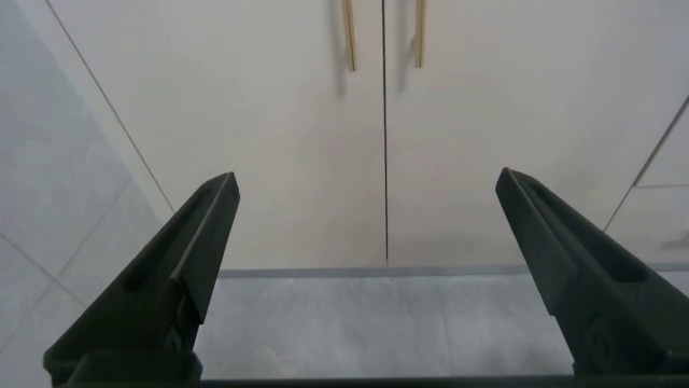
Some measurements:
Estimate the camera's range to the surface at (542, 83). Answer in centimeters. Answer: 44.8 cm
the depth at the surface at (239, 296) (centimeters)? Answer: 84.8 cm
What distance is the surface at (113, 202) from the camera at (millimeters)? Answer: 547 mm
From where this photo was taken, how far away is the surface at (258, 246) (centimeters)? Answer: 70.0 cm
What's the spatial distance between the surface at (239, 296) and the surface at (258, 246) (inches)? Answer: 8.7 in
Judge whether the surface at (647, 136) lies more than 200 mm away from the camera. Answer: Yes
